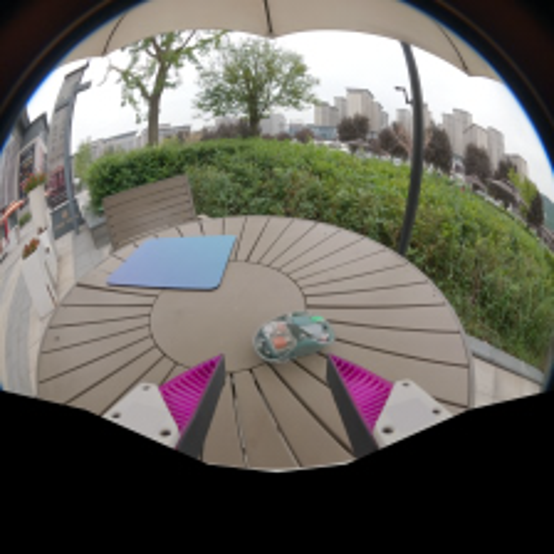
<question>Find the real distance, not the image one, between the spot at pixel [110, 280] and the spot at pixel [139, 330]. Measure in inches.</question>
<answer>7.3 inches</answer>
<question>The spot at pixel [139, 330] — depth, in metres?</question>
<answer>0.264 metres</answer>
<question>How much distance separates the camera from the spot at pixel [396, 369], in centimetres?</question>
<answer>22.0 centimetres</answer>
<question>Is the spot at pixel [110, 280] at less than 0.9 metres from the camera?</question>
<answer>yep</answer>
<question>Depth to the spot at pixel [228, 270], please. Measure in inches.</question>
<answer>15.7 inches</answer>
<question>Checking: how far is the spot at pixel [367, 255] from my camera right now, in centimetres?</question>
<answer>45.5 centimetres</answer>
